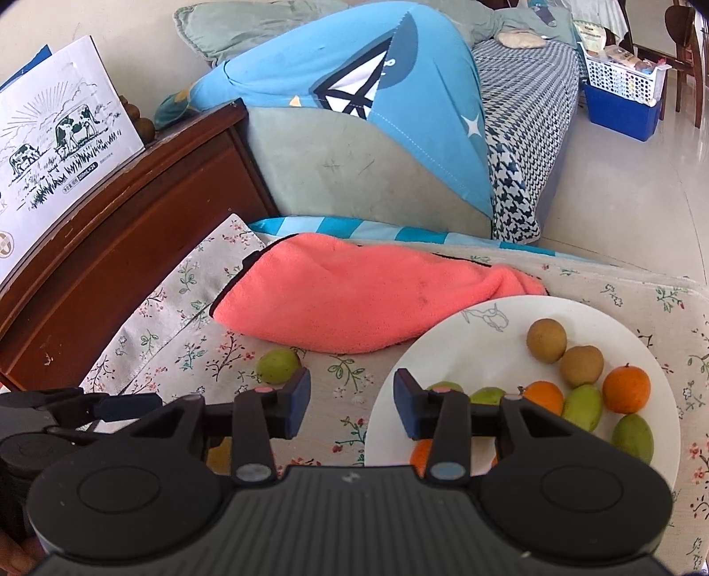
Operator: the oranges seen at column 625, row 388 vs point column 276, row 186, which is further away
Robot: Point column 276, row 186, by depth.
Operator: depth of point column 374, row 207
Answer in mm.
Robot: Point column 374, row 207 sits about 377 mm away.
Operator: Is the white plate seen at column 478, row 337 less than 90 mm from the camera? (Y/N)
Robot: N
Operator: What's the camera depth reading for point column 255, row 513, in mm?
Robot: I'd estimate 45 mm.
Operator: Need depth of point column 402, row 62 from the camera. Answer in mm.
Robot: Point column 402, row 62 sits about 222 mm away.
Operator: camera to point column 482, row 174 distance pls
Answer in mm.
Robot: It's about 279 mm away.
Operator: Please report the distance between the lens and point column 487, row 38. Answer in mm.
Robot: 1024 mm or so.
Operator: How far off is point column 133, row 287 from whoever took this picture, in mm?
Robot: 337 mm from the camera.
